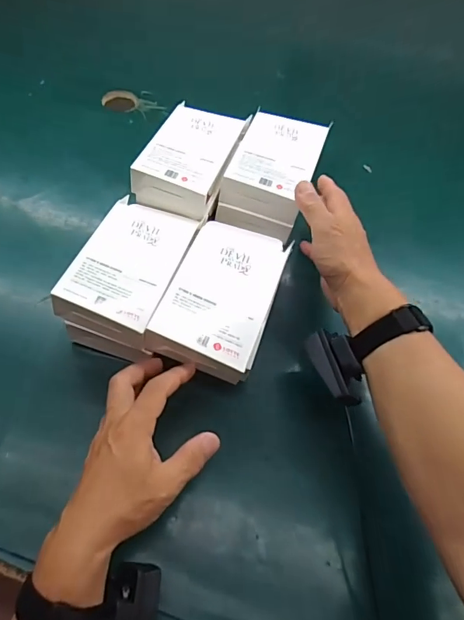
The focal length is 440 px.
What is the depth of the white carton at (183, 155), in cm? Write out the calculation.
Edges: (206, 111), (160, 210)
Real size ≈ 13.6 cm
Size in the image = √((206 − 160)² + (210 − 111)²) = 109 px
Distance = focal length × real size / size in the image = 440 × 13.6 / 109 = 54.9 cm
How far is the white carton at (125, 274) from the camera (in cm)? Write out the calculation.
Edges: (151, 207), (94, 333)
Real size ≈ 14.1 cm
Size in the image = √((151 − 94)² + (333 − 207)²) = 138 px
Distance = focal length × real size / size in the image = 440 × 14.1 / 138 = 45.0 cm
